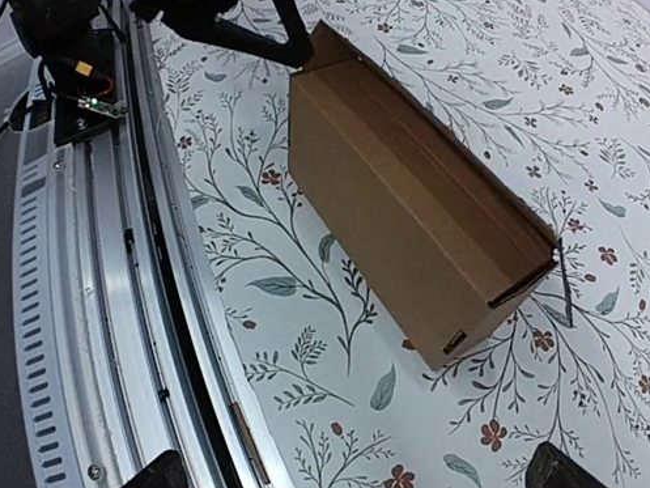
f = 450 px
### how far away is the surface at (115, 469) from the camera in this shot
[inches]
9.3in.

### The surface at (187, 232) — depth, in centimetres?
32.5cm.

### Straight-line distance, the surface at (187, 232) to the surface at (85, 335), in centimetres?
10.8cm.

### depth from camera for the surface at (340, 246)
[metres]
0.313m.

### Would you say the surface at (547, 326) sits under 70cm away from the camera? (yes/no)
Yes.

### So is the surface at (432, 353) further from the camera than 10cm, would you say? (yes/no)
Yes.

